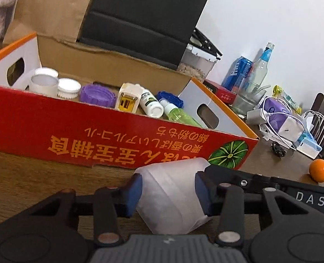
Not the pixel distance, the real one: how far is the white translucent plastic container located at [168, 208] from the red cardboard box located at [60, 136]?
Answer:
4.1 in.
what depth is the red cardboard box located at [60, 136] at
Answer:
6.3 in.
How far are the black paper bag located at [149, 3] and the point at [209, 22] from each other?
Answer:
9.8 in.
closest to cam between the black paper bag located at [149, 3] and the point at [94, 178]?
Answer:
The point at [94, 178].
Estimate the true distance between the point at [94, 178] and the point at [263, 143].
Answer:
17.0 in.
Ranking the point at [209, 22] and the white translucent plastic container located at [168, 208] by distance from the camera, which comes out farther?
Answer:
The point at [209, 22].
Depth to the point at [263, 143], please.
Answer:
18.7 in.
